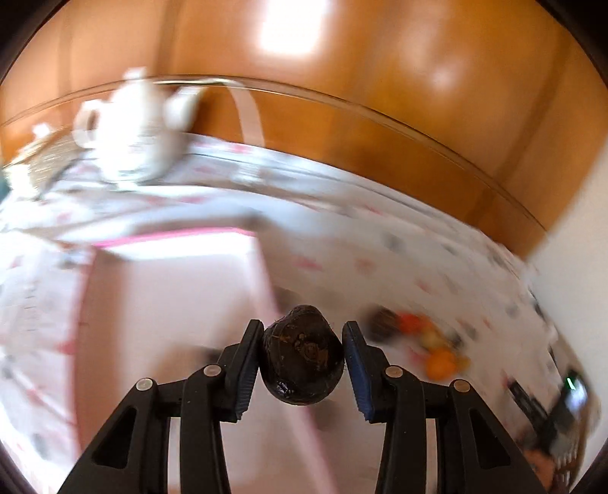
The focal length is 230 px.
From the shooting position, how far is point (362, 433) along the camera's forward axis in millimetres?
168

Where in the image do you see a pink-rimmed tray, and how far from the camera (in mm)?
(190,291), 213 mm

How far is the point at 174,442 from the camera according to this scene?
12.3 centimetres

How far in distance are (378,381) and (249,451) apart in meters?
0.14

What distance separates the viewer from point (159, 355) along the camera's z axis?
16.5cm

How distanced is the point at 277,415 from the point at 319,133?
16.87 inches

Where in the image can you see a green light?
[570,384]

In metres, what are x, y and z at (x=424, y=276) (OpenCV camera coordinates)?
(0.197, 0.020, 0.339)

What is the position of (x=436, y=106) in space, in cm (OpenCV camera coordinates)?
(24.7, -29.0, 30.1)

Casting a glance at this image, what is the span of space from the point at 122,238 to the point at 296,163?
318mm

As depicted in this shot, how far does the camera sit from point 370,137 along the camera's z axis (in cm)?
37.5

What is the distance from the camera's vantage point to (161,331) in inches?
7.04

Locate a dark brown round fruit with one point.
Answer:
[303,361]

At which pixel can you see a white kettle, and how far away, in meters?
(137, 129), 0.231 meters

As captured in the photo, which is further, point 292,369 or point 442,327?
point 442,327

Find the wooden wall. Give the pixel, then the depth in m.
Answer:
(342, 95), 0.323 m

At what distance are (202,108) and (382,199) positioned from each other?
1.270 feet

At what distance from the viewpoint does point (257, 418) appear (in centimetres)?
15.6

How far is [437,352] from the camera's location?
223mm

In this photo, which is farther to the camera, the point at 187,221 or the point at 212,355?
the point at 187,221

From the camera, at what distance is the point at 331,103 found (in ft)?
1.11

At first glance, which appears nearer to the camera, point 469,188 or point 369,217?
point 369,217
